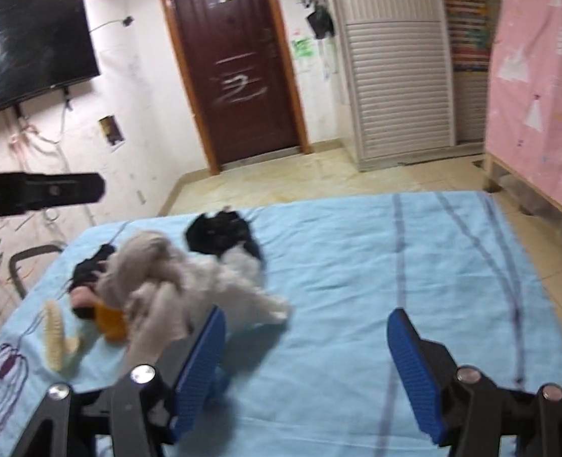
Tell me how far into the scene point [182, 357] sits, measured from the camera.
Somewhere near 7.9 cm.
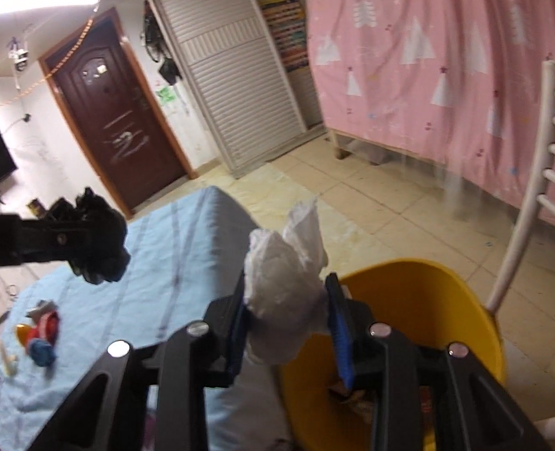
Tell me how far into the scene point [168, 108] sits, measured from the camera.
Somewhere near 218.8 cm.
